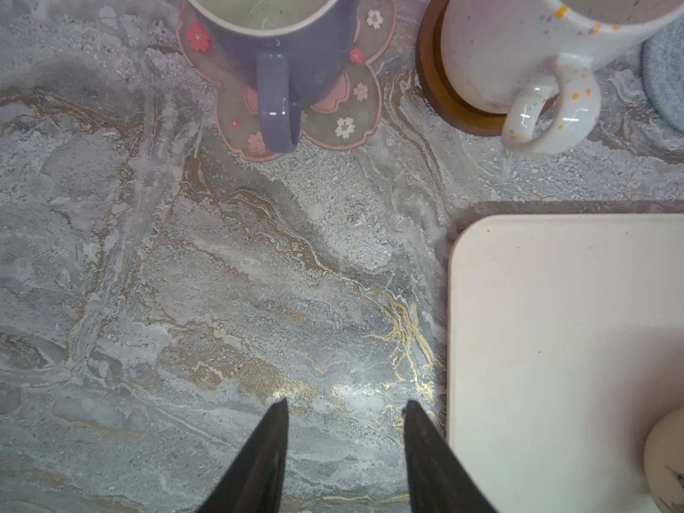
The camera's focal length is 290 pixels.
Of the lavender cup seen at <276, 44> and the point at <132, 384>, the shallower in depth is the lavender cup seen at <276, 44>.
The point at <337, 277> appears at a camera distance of 22 centimetres.
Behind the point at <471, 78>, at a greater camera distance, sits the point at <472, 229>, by 4 centimetres.
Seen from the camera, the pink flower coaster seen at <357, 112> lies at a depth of 21 centimetres.
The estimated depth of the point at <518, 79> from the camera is 15 centimetres.
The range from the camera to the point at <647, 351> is 22 centimetres.
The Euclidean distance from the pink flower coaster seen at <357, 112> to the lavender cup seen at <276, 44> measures 9 centimetres.
